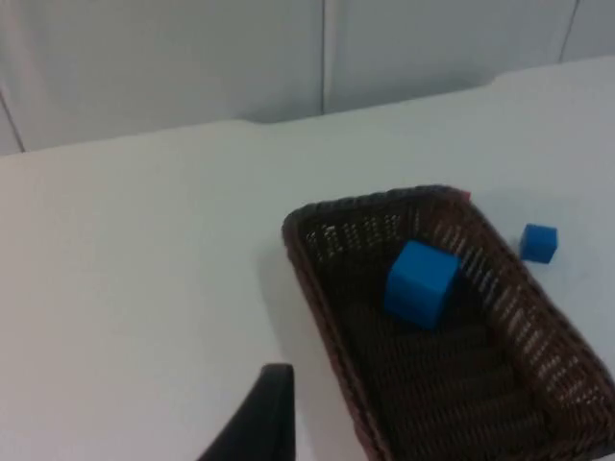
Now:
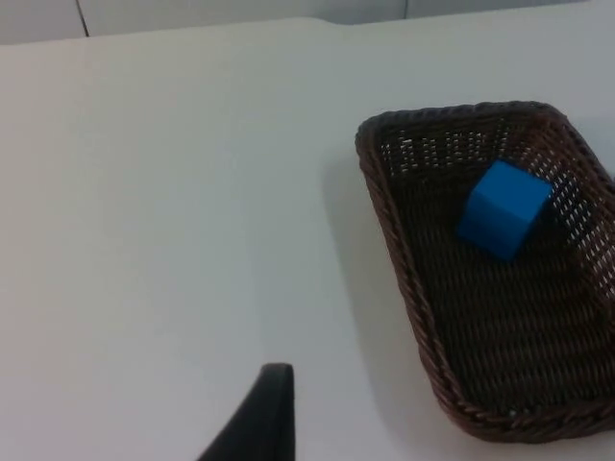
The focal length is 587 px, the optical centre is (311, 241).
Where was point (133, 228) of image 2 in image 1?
[74, 335]
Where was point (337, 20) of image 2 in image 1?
[261, 121]
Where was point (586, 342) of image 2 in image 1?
[508, 399]
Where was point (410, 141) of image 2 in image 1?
[333, 228]
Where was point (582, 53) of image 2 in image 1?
[481, 134]
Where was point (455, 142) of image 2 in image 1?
[374, 225]
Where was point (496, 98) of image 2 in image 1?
[408, 181]
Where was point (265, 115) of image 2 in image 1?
[199, 214]
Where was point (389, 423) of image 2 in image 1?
out of view
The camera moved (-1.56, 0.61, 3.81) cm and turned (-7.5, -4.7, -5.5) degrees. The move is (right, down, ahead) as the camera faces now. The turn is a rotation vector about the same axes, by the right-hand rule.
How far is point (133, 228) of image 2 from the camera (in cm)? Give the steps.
In image 1: (74, 335)
Lens distortion: small
With the camera's turn undone = (74, 335) rotated by (7.5, 4.7, 5.5) degrees = (126, 236)
Shift in y = 236 - 228 = 8 px, too small to triangulate
Depth ≈ 51.3 cm
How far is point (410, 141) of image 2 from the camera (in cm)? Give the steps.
In image 1: (333, 228)
Lens distortion: small
With the camera's turn undone = (333, 228) rotated by (7.5, 4.7, 5.5) degrees = (387, 155)
Shift in x = 387 - 410 = -23 px
Pixels from centre = 387 - 311 = 76 px
Depth = (focal length · move right - pixels from centre · move ahead) / shift = (587 · (-1.56) - 76 · 3.81) / (-23) = (-915.72 - 289.56) / (-23) = -1205.28 / (-23) = 52.4 cm
